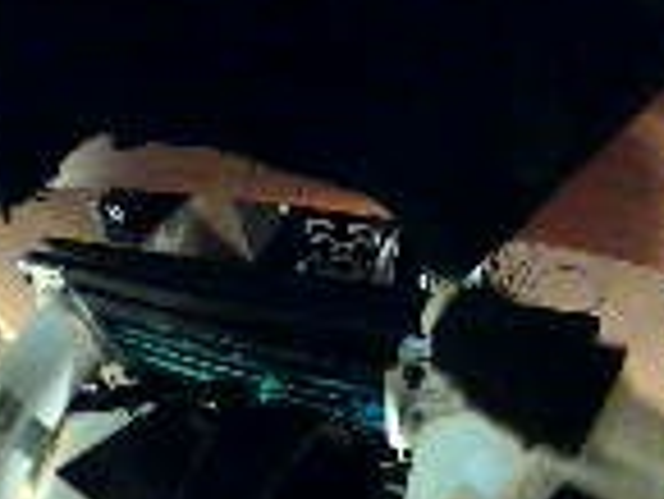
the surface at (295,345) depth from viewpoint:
10 in.
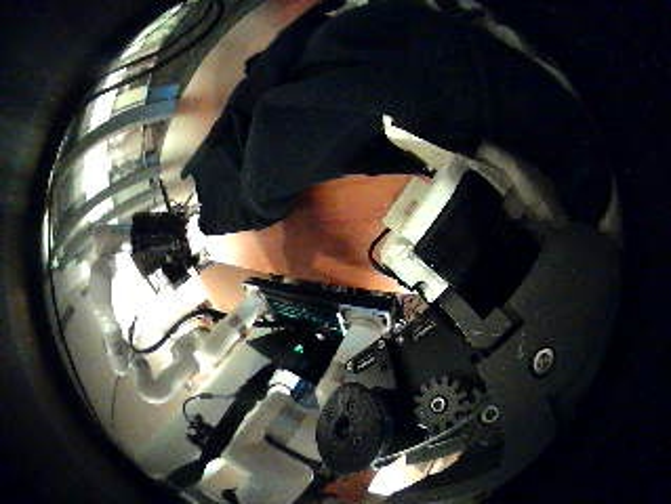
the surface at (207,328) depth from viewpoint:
18 in.
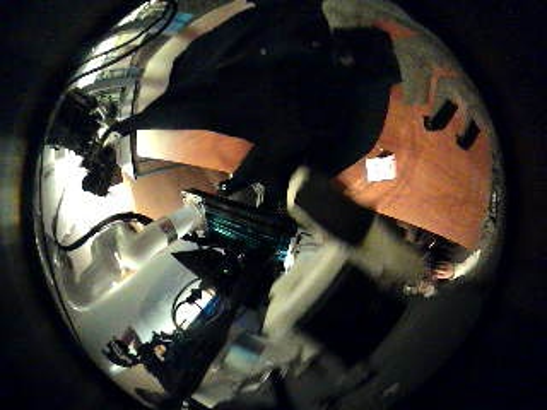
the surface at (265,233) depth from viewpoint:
15 in.
